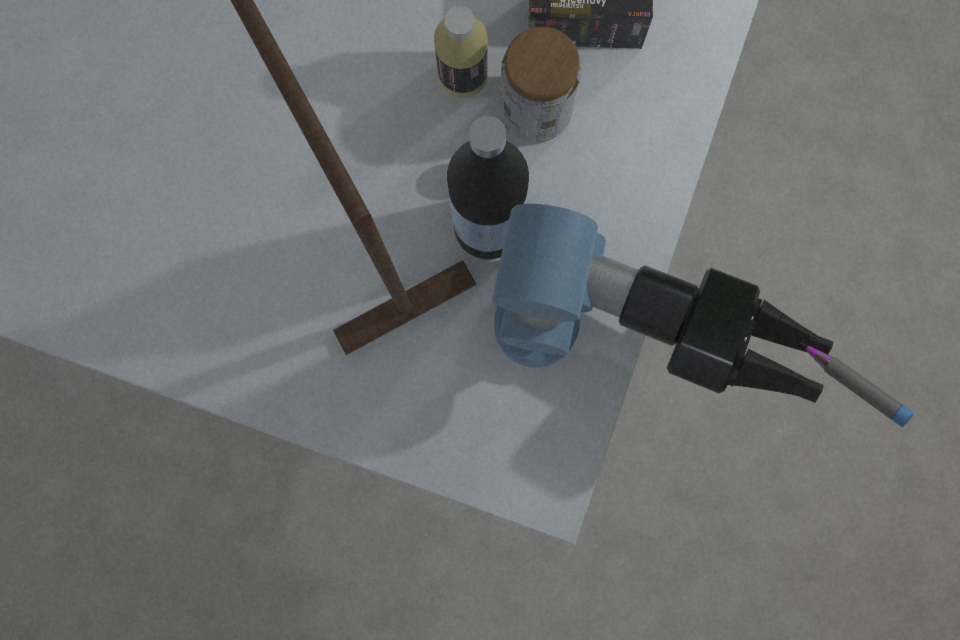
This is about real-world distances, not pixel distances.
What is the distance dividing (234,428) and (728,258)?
92.5 centimetres

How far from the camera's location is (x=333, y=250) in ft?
3.649

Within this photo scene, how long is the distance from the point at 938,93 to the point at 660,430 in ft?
2.652

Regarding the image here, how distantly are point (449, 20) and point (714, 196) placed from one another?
937mm

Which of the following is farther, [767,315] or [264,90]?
[264,90]

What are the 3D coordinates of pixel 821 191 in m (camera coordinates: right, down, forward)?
(0.617, -0.232, 1.823)

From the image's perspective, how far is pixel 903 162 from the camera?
1830 mm

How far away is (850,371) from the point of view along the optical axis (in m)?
0.981

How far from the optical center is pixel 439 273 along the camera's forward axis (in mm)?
1095

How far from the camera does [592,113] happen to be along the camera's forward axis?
113.4 cm

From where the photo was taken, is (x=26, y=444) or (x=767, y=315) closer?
(x=767, y=315)

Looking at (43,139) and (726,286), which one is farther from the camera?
(43,139)

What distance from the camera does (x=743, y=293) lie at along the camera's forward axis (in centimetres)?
102.2

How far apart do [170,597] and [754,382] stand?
3.832ft

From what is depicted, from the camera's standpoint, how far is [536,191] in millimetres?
1120

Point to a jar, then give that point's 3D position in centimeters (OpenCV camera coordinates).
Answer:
[539, 84], at (5.9, -23.4, 100.2)

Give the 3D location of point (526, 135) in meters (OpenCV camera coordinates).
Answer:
(0.051, -0.202, 1.107)

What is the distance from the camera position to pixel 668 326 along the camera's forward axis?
988mm
